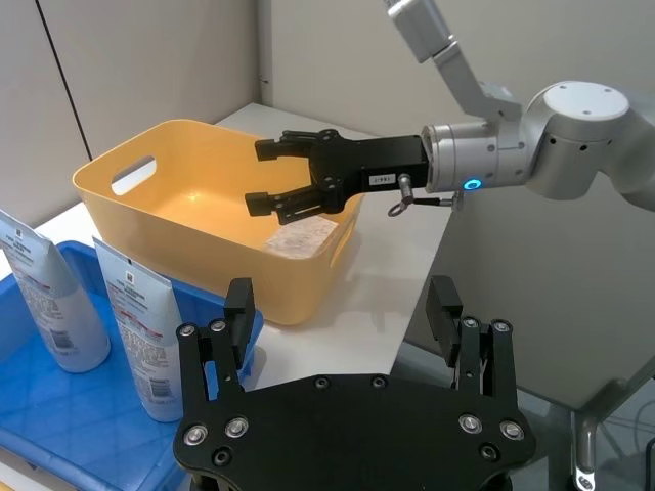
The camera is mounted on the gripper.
**Does point (x=191, y=89) fall at a range of less than 200 cm from the camera?
1: Yes
2: No**
1

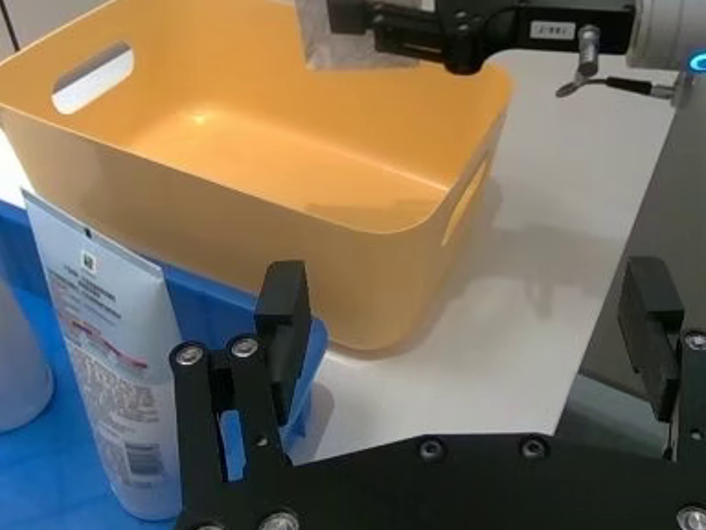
**Does point (x=670, y=111) fall at a range of less than 50 cm from the camera?
1: Yes
2: No**
2

